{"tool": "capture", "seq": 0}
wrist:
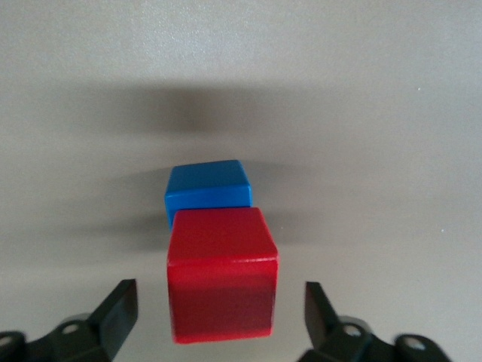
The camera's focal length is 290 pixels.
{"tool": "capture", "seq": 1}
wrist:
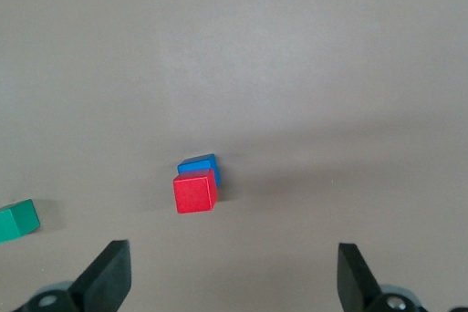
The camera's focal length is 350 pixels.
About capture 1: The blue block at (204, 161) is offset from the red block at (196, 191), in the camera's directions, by 0 cm right, 3 cm up and 5 cm forward.
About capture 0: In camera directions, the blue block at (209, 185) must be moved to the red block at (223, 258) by 1 cm right, 3 cm down and 5 cm back.
